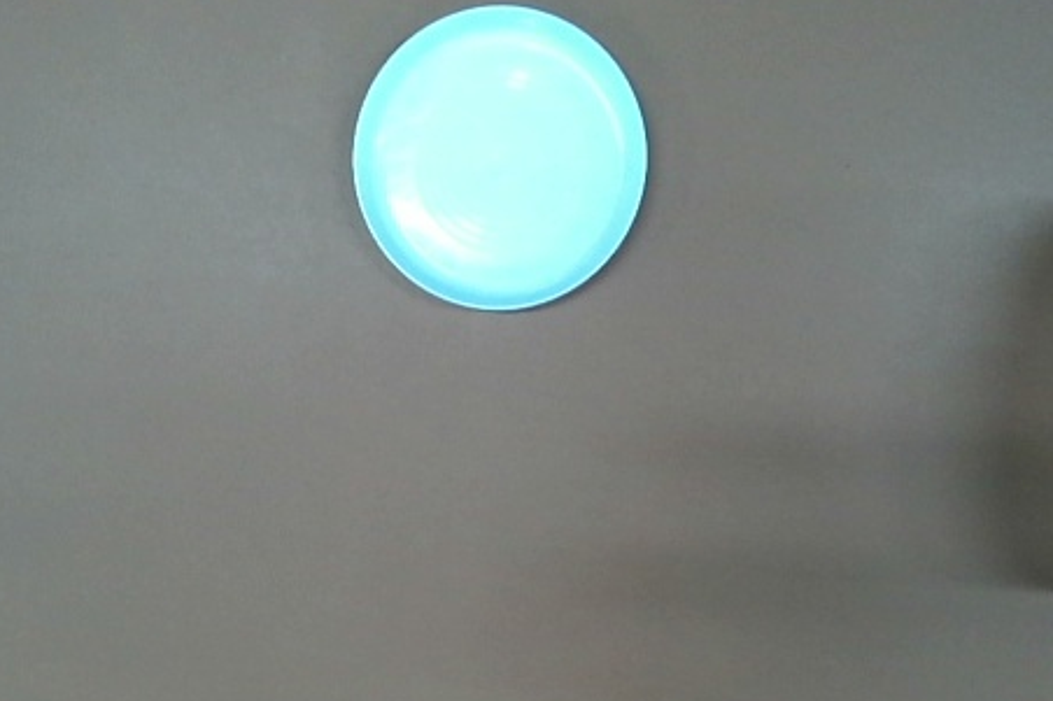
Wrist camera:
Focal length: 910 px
**Is the light blue plate's width under 350 mm?
[A] Yes [B] No**
A

**What distance separates the light blue plate from the camera?
[A] 2339 mm [B] 1161 mm [C] 4714 mm [D] 576 mm**
D

